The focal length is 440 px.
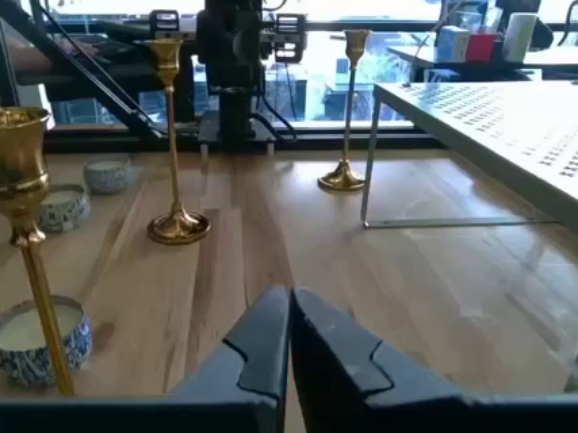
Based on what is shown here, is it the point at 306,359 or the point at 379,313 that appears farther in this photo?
the point at 379,313

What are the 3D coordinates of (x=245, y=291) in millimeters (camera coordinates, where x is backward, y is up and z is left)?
(-380, -66, 38)

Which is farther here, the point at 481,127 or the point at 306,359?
the point at 481,127

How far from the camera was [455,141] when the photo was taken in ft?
0.950

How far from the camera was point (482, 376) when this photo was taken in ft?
1.004

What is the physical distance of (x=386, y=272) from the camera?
418mm

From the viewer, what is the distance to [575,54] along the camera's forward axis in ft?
8.602

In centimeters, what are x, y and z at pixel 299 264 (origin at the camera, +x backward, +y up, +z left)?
(-42.3, -4.6, -1.0)

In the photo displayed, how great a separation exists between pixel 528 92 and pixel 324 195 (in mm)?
248

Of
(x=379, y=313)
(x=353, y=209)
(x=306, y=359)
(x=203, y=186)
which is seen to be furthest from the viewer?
(x=203, y=186)

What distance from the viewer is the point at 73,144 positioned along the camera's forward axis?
0.700 metres

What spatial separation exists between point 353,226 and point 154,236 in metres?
0.218

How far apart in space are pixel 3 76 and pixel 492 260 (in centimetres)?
70.7

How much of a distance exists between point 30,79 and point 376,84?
59.3cm

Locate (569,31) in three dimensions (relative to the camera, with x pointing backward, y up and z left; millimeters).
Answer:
(-3931, 1565, -2362)

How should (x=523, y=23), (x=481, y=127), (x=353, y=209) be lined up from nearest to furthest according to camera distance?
(x=481, y=127) < (x=353, y=209) < (x=523, y=23)

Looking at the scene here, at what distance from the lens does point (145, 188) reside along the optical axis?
577 millimetres

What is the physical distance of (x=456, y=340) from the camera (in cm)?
33.8

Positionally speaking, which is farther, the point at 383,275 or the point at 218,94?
the point at 218,94

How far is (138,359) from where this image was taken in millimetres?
300

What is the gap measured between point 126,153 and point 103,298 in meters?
0.399

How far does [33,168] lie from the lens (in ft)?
0.530

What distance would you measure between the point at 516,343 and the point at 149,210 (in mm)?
396
